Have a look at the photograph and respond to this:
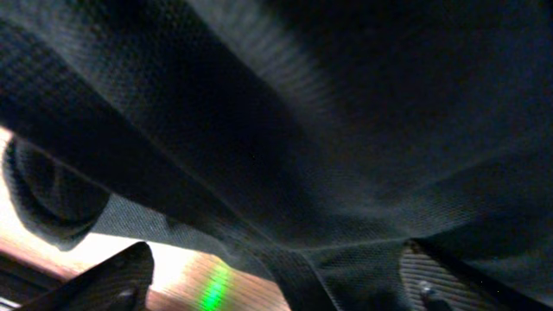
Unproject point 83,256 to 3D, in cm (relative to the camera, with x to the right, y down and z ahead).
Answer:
(-11.5, 5.9, 16.4)

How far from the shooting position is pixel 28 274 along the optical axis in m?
0.180

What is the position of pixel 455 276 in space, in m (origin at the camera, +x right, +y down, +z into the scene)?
(0.045, 0.030, 0.070)

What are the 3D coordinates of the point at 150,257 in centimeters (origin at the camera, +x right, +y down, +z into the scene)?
(-4.3, 3.4, 9.4)

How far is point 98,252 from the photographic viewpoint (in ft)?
0.521

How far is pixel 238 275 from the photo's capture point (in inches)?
5.86

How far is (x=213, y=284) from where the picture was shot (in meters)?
0.159

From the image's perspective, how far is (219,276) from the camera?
15.3cm

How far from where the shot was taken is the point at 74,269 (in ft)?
0.572

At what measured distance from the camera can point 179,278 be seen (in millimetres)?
161

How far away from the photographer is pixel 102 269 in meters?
0.070

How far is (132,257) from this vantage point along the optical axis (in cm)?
8.1
